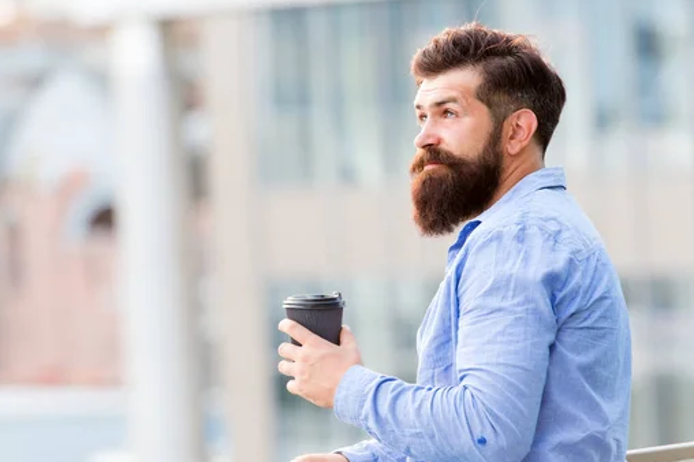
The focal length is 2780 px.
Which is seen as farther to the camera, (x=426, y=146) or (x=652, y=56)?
(x=652, y=56)

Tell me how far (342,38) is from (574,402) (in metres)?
22.9

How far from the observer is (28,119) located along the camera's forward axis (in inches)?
2951

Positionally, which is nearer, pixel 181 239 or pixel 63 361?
pixel 181 239

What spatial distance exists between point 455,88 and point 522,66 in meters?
0.10

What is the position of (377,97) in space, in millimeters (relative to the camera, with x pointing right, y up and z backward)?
(294, 1275, -26655)

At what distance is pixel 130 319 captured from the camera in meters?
26.1

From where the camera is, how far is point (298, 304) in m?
3.70

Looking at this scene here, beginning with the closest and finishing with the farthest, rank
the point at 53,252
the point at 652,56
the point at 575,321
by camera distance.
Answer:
the point at 575,321
the point at 652,56
the point at 53,252

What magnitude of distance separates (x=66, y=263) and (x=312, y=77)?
45735 millimetres

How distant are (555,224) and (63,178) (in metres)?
70.8

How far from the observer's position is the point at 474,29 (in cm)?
376

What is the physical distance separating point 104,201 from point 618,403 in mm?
70860

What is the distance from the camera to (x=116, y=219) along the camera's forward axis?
73.3m

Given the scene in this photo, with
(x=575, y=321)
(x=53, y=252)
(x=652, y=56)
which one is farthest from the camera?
(x=53, y=252)

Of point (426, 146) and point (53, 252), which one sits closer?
point (426, 146)

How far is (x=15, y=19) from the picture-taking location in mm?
75525

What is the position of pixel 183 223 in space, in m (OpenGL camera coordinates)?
(-1.55, 0.07, -26.52)

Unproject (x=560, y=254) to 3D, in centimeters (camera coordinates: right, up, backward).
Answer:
(26, -3, -339)

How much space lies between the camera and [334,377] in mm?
3588

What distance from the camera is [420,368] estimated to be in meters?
3.69

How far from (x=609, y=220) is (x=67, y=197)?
49270 millimetres

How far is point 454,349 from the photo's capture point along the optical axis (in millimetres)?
3580
